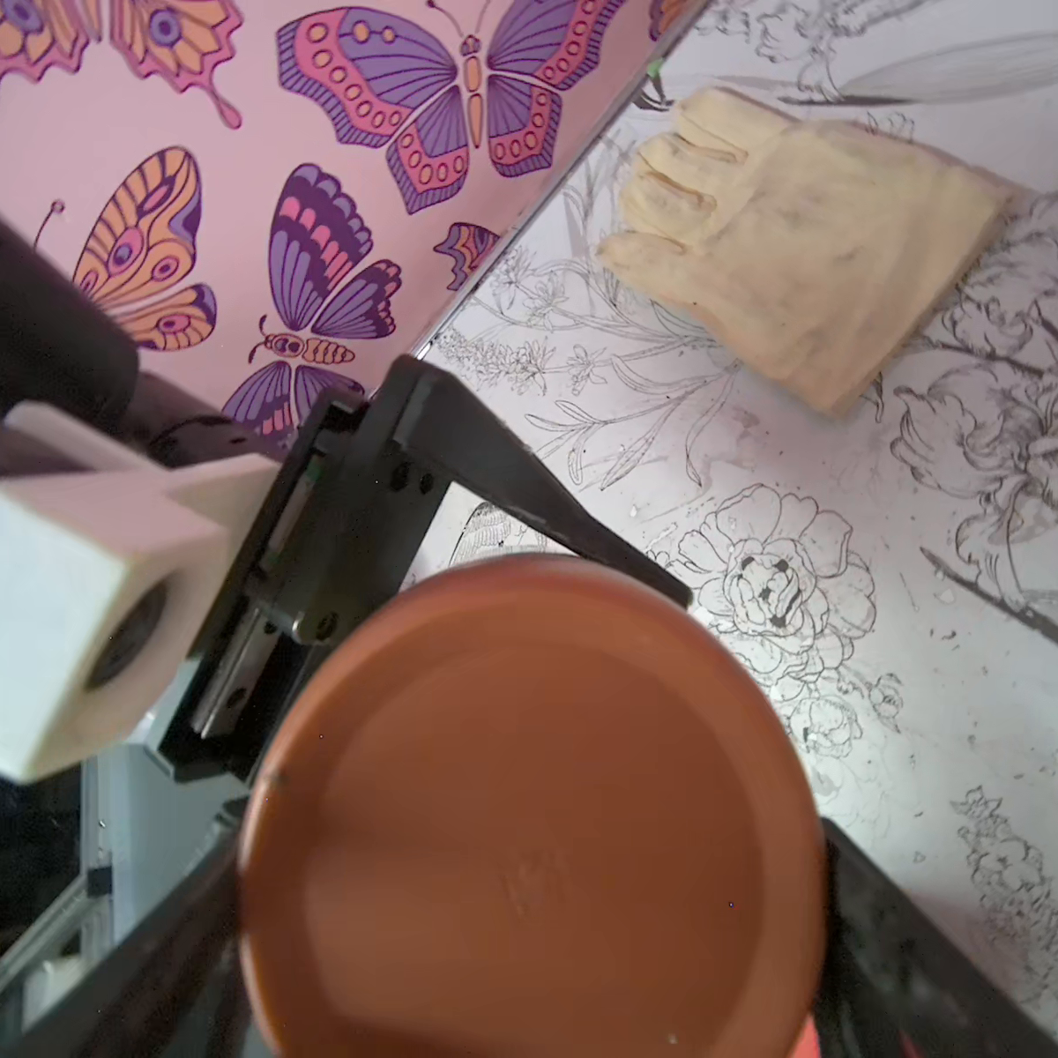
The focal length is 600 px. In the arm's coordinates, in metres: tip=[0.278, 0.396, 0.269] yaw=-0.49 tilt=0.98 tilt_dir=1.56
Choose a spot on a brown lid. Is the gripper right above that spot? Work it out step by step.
Brown lid: at (530, 846)
Where the gripper would land: (533, 858)
Error right in the picture ≈ 0.010 m
Error up in the picture ≈ 0.003 m
Picture right, in the arm's axes = (cos(yaw), sin(yaw)) = (cos(-0.49), sin(-0.49)) = (0.882, -0.471)
Picture up, in the arm's axes = (-sin(yaw), cos(yaw)) = (0.471, 0.882)
Move = error right × picture right + error up × picture up = 0.010 × (0.882, -0.471) + 0.003 × (0.471, 0.882) = (0.010, -0.002) m
Goal = tip + move = (0.278, 0.396) + (0.010, -0.002) = (0.288, 0.394) m
Distance to move = √(0.010² + (-0.002)²) = 0.010 m
Lined up (within 0.02 m)? 0.010 < 0.02, so yes
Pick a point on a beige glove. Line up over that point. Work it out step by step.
Beige glove: at (806, 233)
Where the gripper would land: (533, 858)
Error right in the picture ≈ 0.037 m
Error up in the picture ≈ 0.293 m
Picture right, in the arm's axes = (cos(yaw), sin(yaw)) = (cos(-0.49), sin(-0.49)) = (0.882, -0.471)
Picture up, in the arm's axes = (-sin(yaw), cos(yaw)) = (0.471, 0.882)
Move = error right × picture right + error up × picture up = 0.037 × (0.882, -0.471) + 0.293 × (0.471, 0.882) = (0.171, 0.241) m
Goal = tip + move = (0.278, 0.396) + (0.171, 0.241) = (0.449, 0.637) m
Distance to move = √(0.171² + 0.241²) = 0.296 m
Lined up to begin with (within 0.02 m)? 0.296 ≥ 0.02, so no
